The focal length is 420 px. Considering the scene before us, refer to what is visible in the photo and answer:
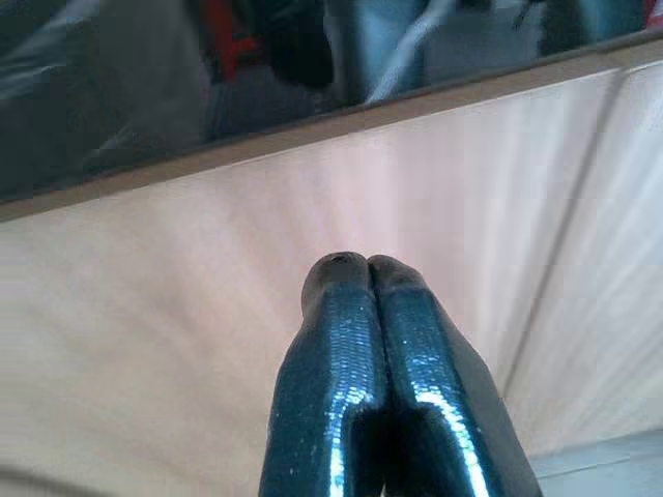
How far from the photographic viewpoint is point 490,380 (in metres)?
0.063

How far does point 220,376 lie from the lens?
0.324m

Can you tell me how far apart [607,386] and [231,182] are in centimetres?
52.5

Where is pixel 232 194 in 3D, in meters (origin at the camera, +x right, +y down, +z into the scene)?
(-0.046, -0.026, 0.190)

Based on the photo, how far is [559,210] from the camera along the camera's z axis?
0.235 meters

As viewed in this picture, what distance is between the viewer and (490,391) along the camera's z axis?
0.061 meters

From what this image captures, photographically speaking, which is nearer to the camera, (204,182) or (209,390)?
(204,182)

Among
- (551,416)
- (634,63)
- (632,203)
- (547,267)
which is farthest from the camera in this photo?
(551,416)

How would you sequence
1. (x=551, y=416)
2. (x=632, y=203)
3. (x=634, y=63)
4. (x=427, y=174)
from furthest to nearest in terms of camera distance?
(x=551, y=416), (x=632, y=203), (x=427, y=174), (x=634, y=63)

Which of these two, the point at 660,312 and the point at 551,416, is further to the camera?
the point at 551,416

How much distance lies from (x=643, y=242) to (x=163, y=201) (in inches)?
11.59

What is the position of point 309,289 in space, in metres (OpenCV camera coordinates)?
(-0.004, 0.008, 0.080)

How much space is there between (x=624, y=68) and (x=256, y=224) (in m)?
0.167

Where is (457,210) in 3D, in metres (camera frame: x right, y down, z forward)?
(0.066, -0.021, 0.222)

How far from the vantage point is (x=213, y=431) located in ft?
1.338

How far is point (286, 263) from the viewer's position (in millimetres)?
235

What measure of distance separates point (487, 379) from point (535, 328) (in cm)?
32.4

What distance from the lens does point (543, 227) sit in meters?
0.244

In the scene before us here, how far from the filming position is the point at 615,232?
0.847 ft

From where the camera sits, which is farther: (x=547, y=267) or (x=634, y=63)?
(x=547, y=267)

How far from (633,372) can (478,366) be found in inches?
20.86

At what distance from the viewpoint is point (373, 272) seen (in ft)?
0.275

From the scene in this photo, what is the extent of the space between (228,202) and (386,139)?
7.8cm
